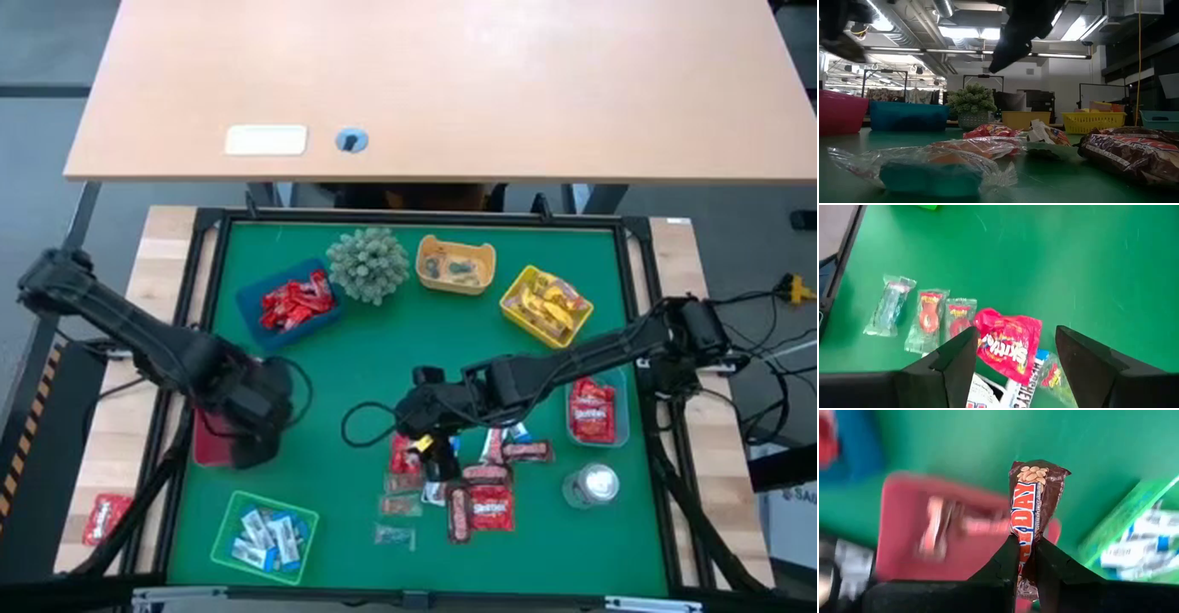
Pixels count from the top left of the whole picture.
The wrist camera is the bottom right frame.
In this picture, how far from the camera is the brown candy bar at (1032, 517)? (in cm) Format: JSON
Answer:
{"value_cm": 9.4}
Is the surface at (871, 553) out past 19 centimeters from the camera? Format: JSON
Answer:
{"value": true}
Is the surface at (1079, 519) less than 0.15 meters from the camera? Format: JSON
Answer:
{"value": false}
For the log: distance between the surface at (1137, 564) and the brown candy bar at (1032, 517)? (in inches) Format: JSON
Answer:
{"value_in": 8.9}
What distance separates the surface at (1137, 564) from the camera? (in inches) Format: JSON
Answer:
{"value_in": 9.3}
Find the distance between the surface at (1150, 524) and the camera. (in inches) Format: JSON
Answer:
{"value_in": 8.8}
